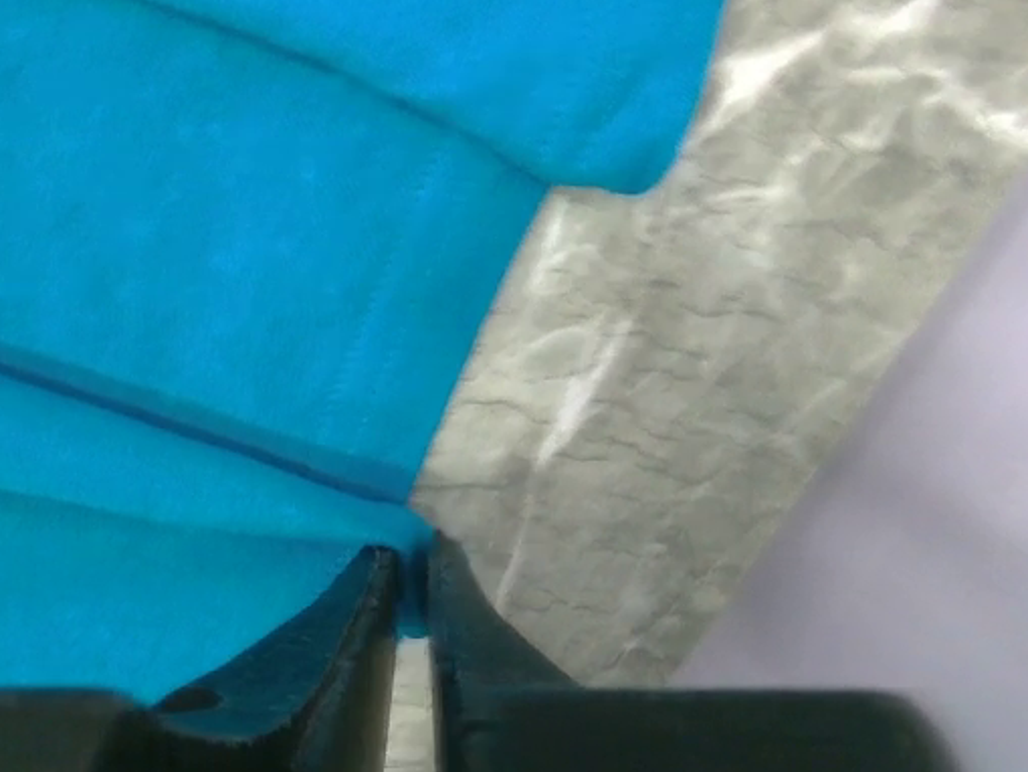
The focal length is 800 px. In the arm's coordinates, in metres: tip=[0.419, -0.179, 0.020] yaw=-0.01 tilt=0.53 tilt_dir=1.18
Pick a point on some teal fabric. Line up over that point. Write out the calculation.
Teal fabric: pixel (144, 249)
Spot straight below the gripper: (410, 551)
Gap right in the picture ≈ -0.043 m
Gap up in the picture ≈ 0.057 m
Picture right, in the arm's axes = (cos(yaw), sin(yaw)) = (cos(-0.01), sin(-0.01)) = (1.000, -0.010)
Picture up, in the arm's axes = (-sin(yaw), cos(yaw)) = (0.010, 1.000)
Move = gap right * picture right + gap up * picture up = -0.043 * (1.000, -0.010) + 0.057 * (0.010, 1.000) = (-0.042, 0.057) m
Goal = tip + move = (0.419, -0.179) + (-0.042, 0.057) = (0.377, -0.122) m
Distance to move = sqrt((-0.042)^2 + 0.057^2) = 0.071 m
Already lined up (within 0.02 m)? 0.071 >= 0.02, so no
